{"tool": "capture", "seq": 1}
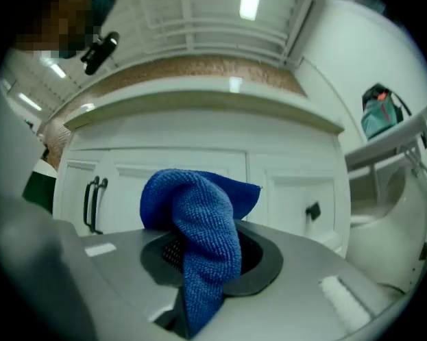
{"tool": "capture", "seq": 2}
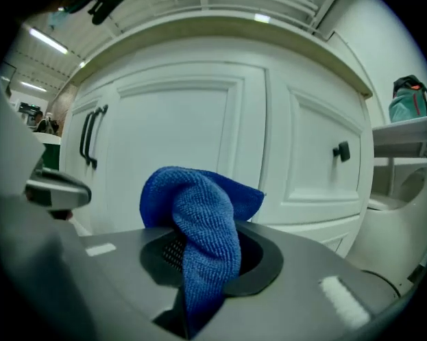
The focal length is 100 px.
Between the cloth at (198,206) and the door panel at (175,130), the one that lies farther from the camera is the door panel.
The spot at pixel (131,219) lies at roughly 5.2 in from the camera.
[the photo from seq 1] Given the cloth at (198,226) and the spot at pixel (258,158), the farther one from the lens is the spot at pixel (258,158).
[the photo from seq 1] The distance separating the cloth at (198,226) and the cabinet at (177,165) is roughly 4.9 in.
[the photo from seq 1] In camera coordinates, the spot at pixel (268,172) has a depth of 6.5 in.
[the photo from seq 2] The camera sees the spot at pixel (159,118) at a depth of 4.8 in.
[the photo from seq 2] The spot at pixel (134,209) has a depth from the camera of 5.2 in.
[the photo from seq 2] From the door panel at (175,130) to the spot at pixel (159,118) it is 1.2 in.
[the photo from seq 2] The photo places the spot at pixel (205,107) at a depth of 4.6 in.
